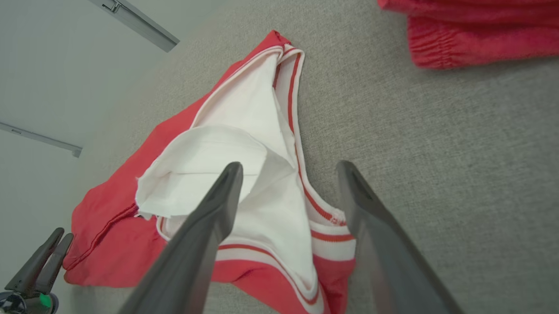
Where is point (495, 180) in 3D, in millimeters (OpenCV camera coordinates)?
(89, 10, 97)

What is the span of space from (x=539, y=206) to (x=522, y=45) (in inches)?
2.53

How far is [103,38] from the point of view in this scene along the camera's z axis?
0.681 metres

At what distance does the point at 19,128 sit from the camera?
1.003 metres

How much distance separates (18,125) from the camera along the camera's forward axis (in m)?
0.990

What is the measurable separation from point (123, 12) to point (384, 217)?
2.691 ft

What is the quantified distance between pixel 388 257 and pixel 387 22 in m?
0.139

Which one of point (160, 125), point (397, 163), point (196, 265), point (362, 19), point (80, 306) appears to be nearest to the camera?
point (196, 265)

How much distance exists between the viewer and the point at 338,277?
0.115 metres

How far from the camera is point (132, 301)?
5.6cm

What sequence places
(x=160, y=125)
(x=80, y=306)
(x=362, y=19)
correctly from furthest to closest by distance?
(x=80, y=306), (x=160, y=125), (x=362, y=19)

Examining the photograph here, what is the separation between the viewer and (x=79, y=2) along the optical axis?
0.586 meters

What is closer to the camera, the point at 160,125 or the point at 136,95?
the point at 160,125

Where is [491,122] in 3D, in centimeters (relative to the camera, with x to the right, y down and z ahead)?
(9.2, -1.5, 10.1)

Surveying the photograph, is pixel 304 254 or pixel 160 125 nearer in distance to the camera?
pixel 304 254

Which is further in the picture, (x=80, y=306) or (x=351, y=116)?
(x=80, y=306)

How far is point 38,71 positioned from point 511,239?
1.161 metres

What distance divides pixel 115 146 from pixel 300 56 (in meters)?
0.356

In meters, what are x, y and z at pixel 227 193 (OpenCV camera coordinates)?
(-0.019, 0.013, 0.088)

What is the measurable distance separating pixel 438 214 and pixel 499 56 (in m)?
0.072

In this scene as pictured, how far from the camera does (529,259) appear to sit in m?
0.087

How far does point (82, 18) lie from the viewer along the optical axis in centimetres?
62.3

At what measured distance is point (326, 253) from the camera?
11.7cm
